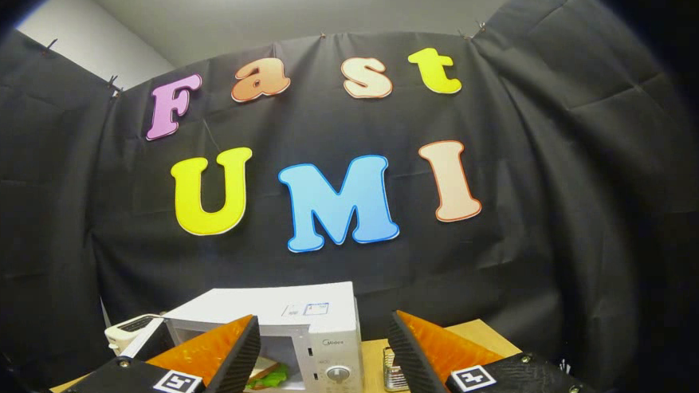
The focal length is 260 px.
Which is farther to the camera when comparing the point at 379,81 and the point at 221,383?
the point at 379,81

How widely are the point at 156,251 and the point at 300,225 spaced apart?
0.564 m

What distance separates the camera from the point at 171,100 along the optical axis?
2.686 feet

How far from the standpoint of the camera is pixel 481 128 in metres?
0.845

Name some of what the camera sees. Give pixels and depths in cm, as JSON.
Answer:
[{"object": "microwave", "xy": [320, 317], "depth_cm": 40.8}]

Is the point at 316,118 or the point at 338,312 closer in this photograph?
the point at 338,312

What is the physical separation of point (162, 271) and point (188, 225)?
23.6 cm

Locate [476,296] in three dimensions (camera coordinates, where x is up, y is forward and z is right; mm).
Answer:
(-371, 734, 442)

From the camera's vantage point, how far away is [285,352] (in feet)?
1.394

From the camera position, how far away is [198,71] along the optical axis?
33.76 inches

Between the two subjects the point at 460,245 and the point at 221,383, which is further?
the point at 460,245

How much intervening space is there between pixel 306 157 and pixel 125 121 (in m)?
0.912

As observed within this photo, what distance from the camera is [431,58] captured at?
0.901m

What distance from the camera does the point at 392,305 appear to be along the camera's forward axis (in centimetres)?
73.8

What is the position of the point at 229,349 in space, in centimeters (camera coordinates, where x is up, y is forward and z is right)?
(-8.3, 9.2, -5.6)

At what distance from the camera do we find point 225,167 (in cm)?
78.8

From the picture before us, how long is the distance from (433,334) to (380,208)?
685 mm

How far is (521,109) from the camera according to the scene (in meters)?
0.753
